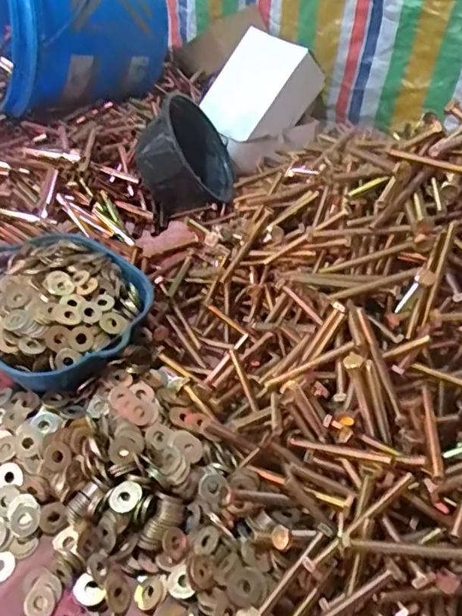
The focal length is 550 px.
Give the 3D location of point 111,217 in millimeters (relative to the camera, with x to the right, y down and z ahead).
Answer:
(-171, -129, 777)

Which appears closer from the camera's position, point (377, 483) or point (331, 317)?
point (377, 483)

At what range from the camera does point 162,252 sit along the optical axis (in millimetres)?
724

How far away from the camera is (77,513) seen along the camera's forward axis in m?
0.452

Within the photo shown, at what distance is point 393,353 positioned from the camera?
504mm

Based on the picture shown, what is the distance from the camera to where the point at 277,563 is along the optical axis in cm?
43.2

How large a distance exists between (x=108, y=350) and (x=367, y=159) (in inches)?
13.70

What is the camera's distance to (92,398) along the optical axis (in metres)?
0.526

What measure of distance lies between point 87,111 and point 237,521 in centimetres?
70.9

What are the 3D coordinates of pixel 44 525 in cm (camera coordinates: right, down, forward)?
(-15.8, 18.3, 45.7)

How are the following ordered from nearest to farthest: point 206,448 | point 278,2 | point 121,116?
point 206,448 < point 121,116 < point 278,2

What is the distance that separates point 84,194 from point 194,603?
55.5 centimetres

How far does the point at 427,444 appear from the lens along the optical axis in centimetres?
44.6

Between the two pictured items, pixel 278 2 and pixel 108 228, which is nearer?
pixel 108 228

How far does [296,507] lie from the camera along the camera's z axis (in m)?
0.478

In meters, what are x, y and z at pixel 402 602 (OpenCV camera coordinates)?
(0.122, 0.211, 0.403)

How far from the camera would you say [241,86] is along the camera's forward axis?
884mm

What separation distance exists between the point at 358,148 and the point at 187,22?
30.57 inches

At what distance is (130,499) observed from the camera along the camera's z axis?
45.7 centimetres

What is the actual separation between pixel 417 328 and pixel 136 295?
0.932ft

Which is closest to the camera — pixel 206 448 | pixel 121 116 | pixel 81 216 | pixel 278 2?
pixel 206 448

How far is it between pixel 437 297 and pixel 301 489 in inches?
9.07

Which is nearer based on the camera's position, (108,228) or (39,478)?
(39,478)
